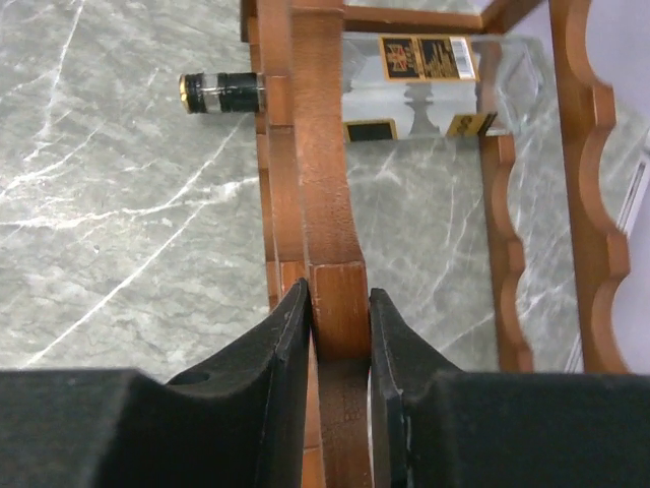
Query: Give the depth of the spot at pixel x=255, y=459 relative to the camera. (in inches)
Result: around 2.8 in
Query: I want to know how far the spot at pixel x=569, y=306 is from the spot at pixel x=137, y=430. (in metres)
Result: around 0.473 m
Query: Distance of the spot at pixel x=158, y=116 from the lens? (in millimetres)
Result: around 364 mm
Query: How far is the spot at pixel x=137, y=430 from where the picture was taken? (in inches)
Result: around 1.6 in
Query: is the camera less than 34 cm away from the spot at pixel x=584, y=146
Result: yes
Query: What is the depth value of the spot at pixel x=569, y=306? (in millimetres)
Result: around 429 mm
